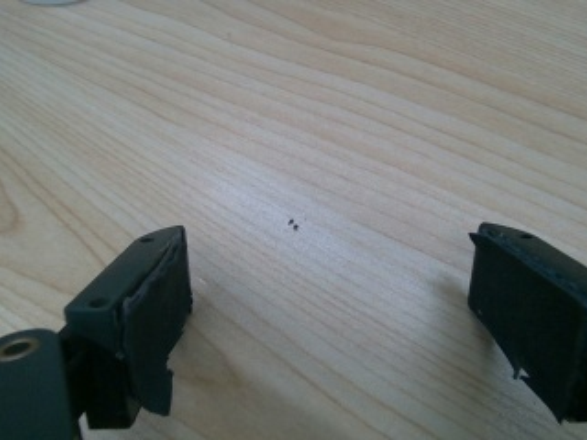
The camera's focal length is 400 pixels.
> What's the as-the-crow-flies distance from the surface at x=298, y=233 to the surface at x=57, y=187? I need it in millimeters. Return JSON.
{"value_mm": 75}
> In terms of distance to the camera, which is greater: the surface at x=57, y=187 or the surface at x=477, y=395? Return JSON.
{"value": "surface at x=57, y=187"}
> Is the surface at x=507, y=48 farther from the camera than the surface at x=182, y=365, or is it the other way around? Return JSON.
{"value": "surface at x=507, y=48"}
